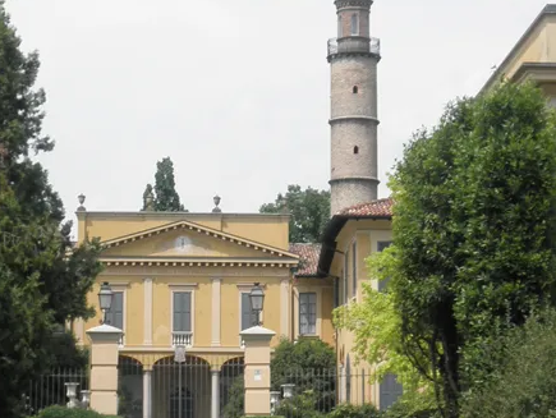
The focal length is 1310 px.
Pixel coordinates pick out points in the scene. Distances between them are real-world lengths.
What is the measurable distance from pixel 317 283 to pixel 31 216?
3466 cm

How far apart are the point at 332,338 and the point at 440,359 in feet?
131

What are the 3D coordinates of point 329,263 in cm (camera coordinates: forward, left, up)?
(5684, -221, -239)

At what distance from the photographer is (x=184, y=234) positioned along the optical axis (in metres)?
57.2

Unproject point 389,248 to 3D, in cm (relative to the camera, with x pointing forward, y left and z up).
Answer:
(1924, -162, -58)

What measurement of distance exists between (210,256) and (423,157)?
134ft

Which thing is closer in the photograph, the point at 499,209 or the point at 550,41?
the point at 499,209

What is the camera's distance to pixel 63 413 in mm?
29585

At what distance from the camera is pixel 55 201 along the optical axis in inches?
1299

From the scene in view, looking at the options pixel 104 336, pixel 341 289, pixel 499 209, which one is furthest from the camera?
pixel 341 289

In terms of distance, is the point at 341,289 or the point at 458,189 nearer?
the point at 458,189

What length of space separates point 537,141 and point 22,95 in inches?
666

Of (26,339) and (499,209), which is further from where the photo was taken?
(26,339)

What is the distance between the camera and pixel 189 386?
54.5 metres

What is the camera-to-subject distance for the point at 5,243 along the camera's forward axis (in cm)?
2164

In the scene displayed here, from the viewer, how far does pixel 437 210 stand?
1640 cm

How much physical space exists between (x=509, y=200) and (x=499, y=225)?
13.6 inches

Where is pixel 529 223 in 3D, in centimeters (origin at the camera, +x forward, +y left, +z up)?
(1607, -305, -18)

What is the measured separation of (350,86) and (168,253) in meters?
15.7

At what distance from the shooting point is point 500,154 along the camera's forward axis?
1612 cm

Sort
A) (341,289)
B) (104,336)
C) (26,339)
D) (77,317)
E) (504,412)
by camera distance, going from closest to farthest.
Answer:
(504,412) → (26,339) → (77,317) → (104,336) → (341,289)

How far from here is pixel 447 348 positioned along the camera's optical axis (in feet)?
55.9

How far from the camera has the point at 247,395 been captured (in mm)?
35310
